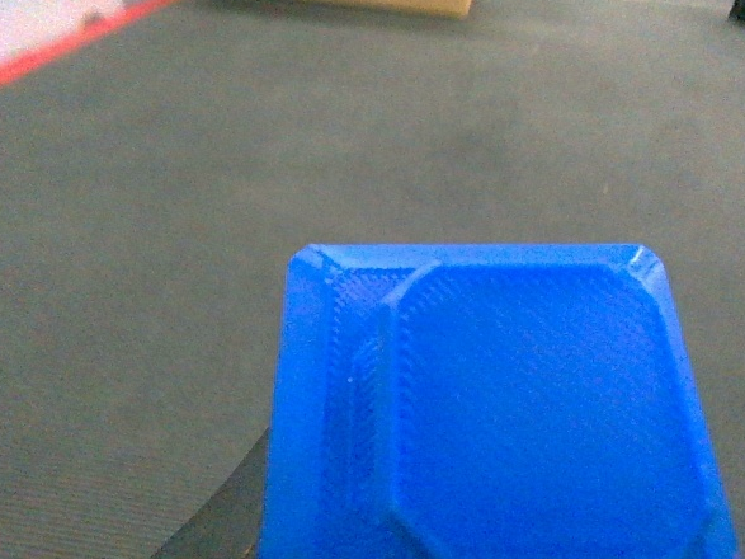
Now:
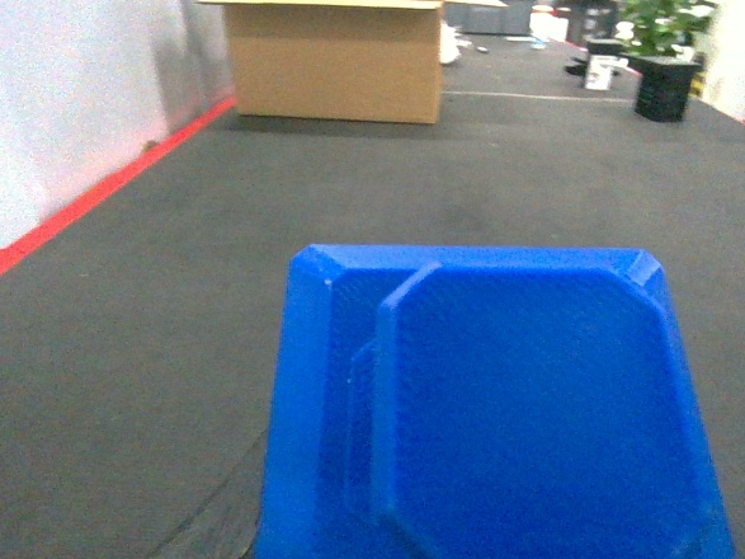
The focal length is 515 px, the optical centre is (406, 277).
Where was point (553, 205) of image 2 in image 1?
[607, 140]
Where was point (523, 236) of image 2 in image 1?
[557, 185]
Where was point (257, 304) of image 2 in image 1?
[140, 266]
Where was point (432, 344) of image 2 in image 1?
moved
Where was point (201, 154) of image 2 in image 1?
[154, 38]
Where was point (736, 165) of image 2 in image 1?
out of view
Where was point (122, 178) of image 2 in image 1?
[42, 62]
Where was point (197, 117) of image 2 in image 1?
out of view
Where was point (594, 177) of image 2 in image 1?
[668, 103]
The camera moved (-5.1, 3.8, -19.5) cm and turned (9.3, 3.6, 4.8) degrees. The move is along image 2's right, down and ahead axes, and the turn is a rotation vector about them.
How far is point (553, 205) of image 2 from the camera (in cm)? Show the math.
Same point in image 1: (607, 140)
Lens distortion: small
Without the rotation = (607, 140) rotated by (-9.3, -3.6, -4.8) degrees = (557, 214)
Disparity in y = 214 − 205 = 9 px, too small to triangulate
Depth by eye ≈ 79.1 cm
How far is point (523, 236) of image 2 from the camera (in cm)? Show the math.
Same point in image 1: (557, 185)
Lens distortion: small
Without the rotation = (557, 185) rotated by (-9.3, -3.6, -4.8) degrees = (516, 260)
Disparity in y = 260 − 236 = 24 px
Pixels from centre = 260 − 277 = -17 px
Depth = (focal length × move down − pixels from centre × move ahead) / disparity = (515 × 3.8 − (-17) × (-19.5)) / 24 = (1957 − 331.5) / 24 = 1625.5 / 24 = 67.7 cm
